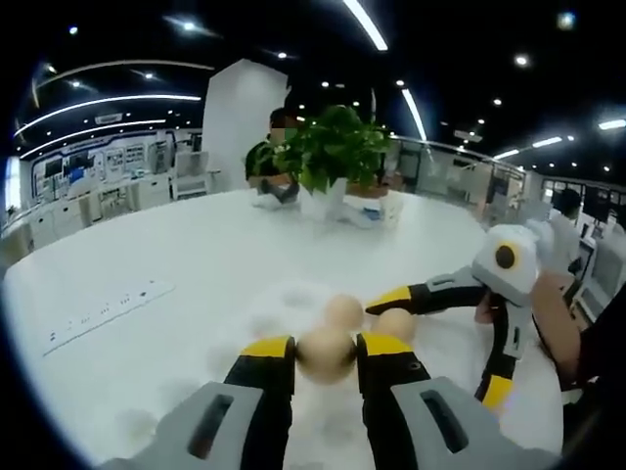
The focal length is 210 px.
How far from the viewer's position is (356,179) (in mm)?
570

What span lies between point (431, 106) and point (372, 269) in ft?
15.780

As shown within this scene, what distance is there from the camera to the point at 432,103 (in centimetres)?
325.9

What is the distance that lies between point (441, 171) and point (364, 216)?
5462mm

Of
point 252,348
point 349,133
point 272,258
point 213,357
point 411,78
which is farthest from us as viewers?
point 411,78

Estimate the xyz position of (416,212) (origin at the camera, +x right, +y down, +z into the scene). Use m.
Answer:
(0.427, -0.117, 0.859)

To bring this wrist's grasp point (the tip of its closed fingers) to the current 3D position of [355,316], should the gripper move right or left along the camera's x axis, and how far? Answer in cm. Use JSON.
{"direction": "right", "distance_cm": 3.6}

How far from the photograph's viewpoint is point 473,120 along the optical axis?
3250mm

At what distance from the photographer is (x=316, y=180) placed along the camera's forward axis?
51.9 cm

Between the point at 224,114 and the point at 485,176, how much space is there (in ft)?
20.184

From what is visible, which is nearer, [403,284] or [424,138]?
[403,284]

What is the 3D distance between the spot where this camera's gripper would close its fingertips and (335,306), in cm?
7.5

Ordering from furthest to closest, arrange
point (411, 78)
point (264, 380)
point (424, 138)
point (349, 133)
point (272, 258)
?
point (424, 138), point (411, 78), point (349, 133), point (272, 258), point (264, 380)

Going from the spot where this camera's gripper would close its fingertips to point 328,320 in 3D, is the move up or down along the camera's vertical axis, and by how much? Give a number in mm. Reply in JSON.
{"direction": "down", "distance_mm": 28}

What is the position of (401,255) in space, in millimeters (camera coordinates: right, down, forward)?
(176, 35, 430)

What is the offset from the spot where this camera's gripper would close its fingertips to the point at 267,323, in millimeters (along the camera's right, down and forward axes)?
(-49, 31, 61)

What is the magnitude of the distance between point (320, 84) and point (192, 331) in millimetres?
4498

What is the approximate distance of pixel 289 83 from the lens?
3.200 m

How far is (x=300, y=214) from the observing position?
0.648 metres

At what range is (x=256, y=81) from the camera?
2.501 m

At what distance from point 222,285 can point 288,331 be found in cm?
15.2

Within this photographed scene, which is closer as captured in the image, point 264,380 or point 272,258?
point 264,380

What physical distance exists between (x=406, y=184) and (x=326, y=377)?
5914mm

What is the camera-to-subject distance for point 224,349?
14.6 cm

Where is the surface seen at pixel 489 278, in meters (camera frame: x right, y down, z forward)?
(0.166, 0.039, 0.152)

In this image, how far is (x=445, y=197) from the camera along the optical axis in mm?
4866
